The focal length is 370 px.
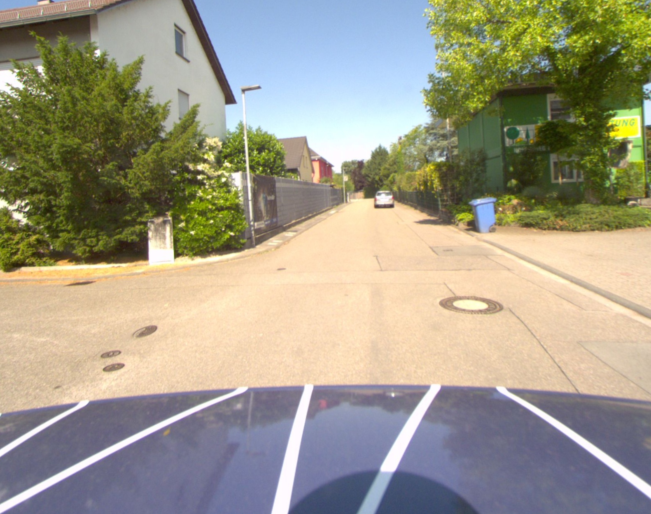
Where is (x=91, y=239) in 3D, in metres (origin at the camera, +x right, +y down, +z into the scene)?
(-5.65, -0.43, 8.83)

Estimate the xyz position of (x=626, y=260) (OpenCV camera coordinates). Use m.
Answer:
(5.48, 0.02, 7.19)

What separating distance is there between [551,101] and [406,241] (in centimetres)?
1537

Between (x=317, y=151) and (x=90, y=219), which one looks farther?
(x=317, y=151)

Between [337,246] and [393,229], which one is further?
[393,229]

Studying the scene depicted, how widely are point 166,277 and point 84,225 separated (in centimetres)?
291

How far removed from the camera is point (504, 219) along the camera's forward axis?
42.3 feet

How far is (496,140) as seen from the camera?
18.4 metres

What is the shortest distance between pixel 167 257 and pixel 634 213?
43.0ft

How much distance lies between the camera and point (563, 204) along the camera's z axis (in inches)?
499

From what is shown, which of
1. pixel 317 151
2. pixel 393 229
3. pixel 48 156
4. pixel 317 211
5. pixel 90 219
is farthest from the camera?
pixel 317 151

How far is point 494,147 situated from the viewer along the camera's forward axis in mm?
18777

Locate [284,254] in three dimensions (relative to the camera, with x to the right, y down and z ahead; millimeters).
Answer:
(-1199, -98, 10683)

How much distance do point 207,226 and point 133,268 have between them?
6.89 feet

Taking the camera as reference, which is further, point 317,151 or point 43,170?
point 317,151

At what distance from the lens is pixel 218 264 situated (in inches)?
385

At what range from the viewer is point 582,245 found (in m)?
8.98

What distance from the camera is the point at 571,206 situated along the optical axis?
11.8 metres

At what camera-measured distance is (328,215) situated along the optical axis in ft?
76.4

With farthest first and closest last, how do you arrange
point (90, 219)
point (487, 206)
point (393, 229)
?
point (393, 229) → point (487, 206) → point (90, 219)

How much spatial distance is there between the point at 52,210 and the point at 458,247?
10.0 m

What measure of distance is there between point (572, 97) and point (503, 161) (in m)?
6.35

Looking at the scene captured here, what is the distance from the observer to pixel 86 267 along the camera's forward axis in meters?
9.86
